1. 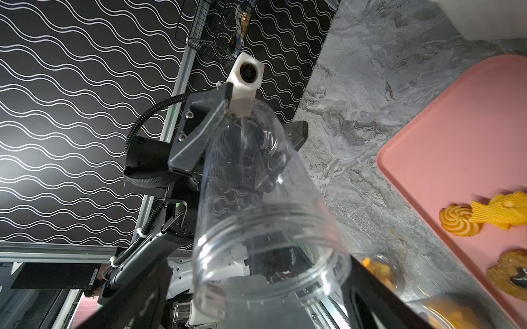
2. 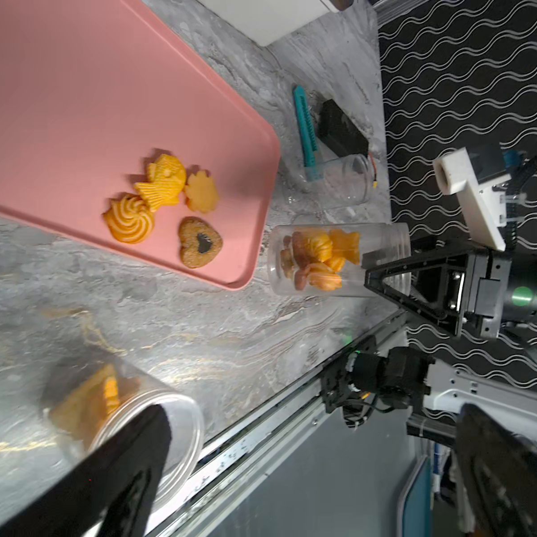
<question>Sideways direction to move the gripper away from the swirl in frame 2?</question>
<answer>right</answer>
